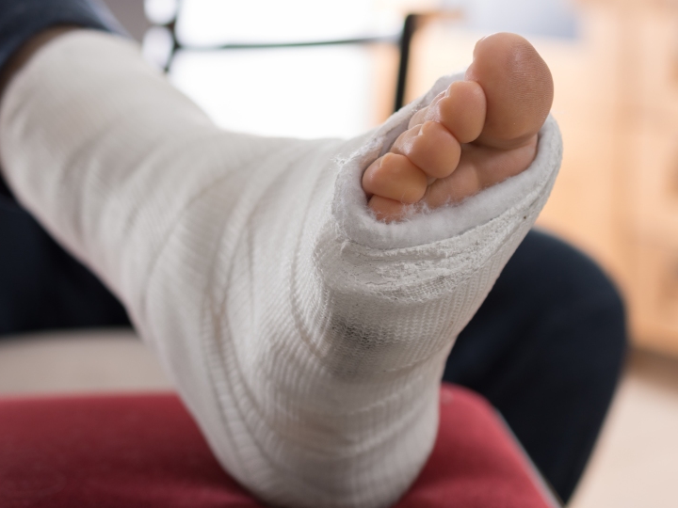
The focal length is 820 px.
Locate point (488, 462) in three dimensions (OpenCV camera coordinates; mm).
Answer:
(90, 126, 496)

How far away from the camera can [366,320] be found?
32 cm

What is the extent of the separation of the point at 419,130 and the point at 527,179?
0.16 feet

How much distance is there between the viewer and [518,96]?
0.31m

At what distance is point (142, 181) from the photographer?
0.48 meters

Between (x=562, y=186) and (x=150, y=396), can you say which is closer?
(x=150, y=396)

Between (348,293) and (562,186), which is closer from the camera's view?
(348,293)

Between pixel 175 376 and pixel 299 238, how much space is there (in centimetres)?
16

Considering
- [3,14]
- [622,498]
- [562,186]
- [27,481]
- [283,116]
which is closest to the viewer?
[27,481]

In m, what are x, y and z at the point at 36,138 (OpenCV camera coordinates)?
(-0.19, -0.07, 0.52)

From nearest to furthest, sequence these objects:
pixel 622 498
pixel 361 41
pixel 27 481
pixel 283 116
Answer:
pixel 27 481, pixel 361 41, pixel 622 498, pixel 283 116

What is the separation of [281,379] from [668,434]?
1.24m

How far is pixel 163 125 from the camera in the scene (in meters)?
0.50

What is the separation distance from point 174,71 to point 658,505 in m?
1.00

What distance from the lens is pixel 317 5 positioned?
224 cm

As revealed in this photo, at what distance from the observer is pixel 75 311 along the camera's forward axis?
84cm

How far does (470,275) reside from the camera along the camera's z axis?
1.05 feet

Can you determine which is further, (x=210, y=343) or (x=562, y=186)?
(x=562, y=186)

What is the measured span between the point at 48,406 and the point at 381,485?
24 centimetres

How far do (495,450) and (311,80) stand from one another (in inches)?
72.4

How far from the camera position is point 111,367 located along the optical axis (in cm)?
75

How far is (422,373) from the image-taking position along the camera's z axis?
1.25ft

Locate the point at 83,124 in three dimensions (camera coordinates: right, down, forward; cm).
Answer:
(-16, -8, 51)
